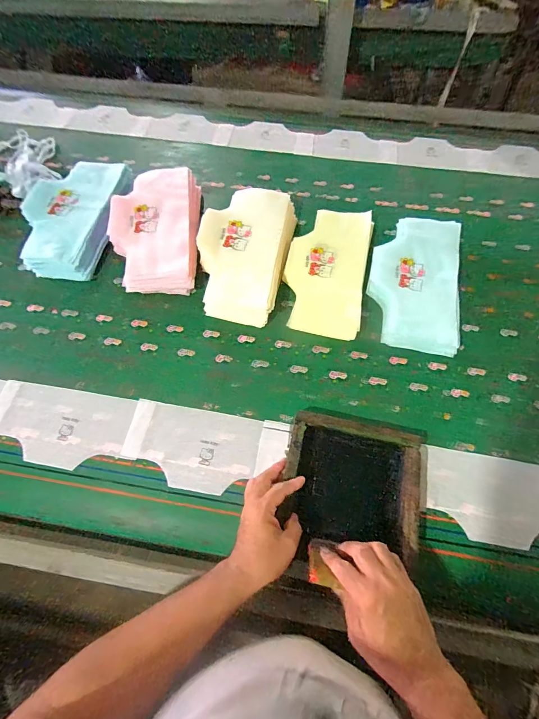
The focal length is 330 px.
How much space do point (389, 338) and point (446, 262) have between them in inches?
9.22

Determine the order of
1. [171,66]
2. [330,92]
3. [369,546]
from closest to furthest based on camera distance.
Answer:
[369,546]
[330,92]
[171,66]

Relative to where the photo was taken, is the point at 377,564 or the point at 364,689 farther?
the point at 377,564

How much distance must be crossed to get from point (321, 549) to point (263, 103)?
1.521 m

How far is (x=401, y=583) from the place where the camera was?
15.95 inches

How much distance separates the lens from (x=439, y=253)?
0.743m

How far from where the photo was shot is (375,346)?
675mm

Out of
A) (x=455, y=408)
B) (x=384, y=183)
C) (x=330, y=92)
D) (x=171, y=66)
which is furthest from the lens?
(x=171, y=66)

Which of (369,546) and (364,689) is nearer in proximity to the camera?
(364,689)

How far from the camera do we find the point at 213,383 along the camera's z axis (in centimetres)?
64.6

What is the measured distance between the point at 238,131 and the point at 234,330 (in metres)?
0.730

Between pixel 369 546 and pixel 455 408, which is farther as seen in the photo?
pixel 455 408

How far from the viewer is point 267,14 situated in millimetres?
1702

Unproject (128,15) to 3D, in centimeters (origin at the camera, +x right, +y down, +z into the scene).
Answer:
(-68.5, -167.4, 162.1)

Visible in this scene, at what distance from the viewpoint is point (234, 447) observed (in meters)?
0.586

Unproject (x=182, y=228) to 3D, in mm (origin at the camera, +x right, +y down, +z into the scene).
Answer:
(-198, -299, 760)

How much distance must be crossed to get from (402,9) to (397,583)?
6.576ft

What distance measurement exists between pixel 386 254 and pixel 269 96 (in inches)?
39.49

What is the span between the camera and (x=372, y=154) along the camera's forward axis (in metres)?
0.981

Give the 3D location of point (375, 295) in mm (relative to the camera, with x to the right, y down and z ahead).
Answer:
(228, -138, 713)

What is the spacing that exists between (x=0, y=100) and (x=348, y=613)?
69.54 inches

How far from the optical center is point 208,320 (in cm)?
70.1

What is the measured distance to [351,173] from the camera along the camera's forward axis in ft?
3.054
